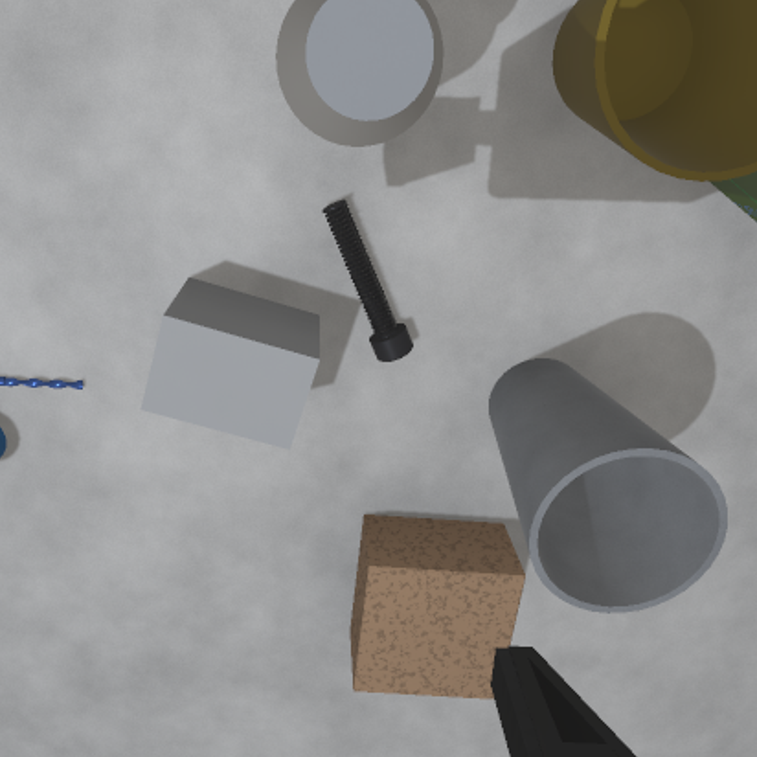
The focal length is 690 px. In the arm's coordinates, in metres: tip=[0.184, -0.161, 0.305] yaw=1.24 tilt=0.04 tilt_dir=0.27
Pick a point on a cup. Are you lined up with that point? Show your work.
Cup: pixel (610, 509)
Going straight down, the gripper lands at: (294, 264)
Gap right in the picture ≈ 0.141 m
Gap up in the picture ≈ -0.089 m
Picture right, in the arm's axes = (cos(yaw), sin(yaw)) = (cos(1.24), sin(1.24)) = (0.325, 0.946)
Picture up, in the arm's axes = (-sin(yaw), cos(yaw)) = (-0.946, 0.325)
Move = gap right * picture right + gap up * picture up = 0.141 * (0.325, 0.946) + (-0.089) * (-0.946, 0.325) = (0.130, 0.104) m
Target = tip + move = (0.184, -0.161) + (0.130, 0.104) = (0.314, -0.057) m
Length of the move = sqrt(0.130^2 + 0.104^2) = 0.166 m
Lined up (within 0.02 m)? 0.166 >= 0.02, so no
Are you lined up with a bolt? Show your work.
Bolt: pixel (368, 285)
Going straight down, the gripper lands at: (294, 264)
Gap right in the picture ≈ 0.034 m
Gap up in the picture ≈ -0.005 m
Picture right, in the arm's axes = (cos(yaw), sin(yaw)) = (cos(1.24), sin(1.24)) = (0.325, 0.946)
Picture up, in the arm's axes = (-sin(yaw), cos(yaw)) = (-0.946, 0.325)
Move = gap right * picture right + gap up * picture up = 0.034 * (0.325, 0.946) + (-0.005) * (-0.946, 0.325) = (0.016, 0.031) m
Target = tip + move = (0.184, -0.161) + (0.016, 0.031) = (0.200, -0.130) m
Length of the move = sqrt(0.016^2 + 0.031^2) = 0.035 m
Lined up (within 0.02 m)? 0.035 >= 0.02, so no
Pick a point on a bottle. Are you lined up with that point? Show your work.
Bottle: pixel (359, 56)
Going straight down, the gripper lands at: (294, 264)
Gap right in the picture ≈ 0.018 m
Gap up in the picture ≈ 0.086 m
Picture right, in the arm's axes = (cos(yaw), sin(yaw)) = (cos(1.24), sin(1.24)) = (0.325, 0.946)
Picture up, in the arm's axes = (-sin(yaw), cos(yaw)) = (-0.946, 0.325)
Move = gap right * picture right + gap up * picture up = 0.018 * (0.325, 0.946) + 0.086 * (-0.946, 0.325) = (-0.076, 0.045) m
Target = tip + move = (0.184, -0.161) + (-0.076, 0.045) = (0.108, -0.116) m
Length of the move = sqrt((-0.076)^2 + 0.045^2) = 0.088 m
Lined up (within 0.02 m)? 0.088 >= 0.02, so no
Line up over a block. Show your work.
Block: pixel (234, 362)
Going straight down, the gripper lands at: (294, 264)
Gap right in the picture ≈ -0.023 m
Gap up in the picture ≈ -0.027 m
Picture right, in the arm's axes = (cos(yaw), sin(yaw)) = (cos(1.24), sin(1.24)) = (0.325, 0.946)
Picture up, in the arm's axes = (-sin(yaw), cos(yaw)) = (-0.946, 0.325)
Move = gap right * picture right + gap up * picture up = -0.023 * (0.325, 0.946) + (-0.027) * (-0.946, 0.325) = (0.018, -0.031) m
Target = tip + move = (0.184, -0.161) + (0.018, -0.031) = (0.202, -0.192) m
Length of the move = sqrt(0.018^2 + (-0.031)^2) = 0.036 m
Lined up to begin with (within 0.02 m)? 0.036 >= 0.02, so no
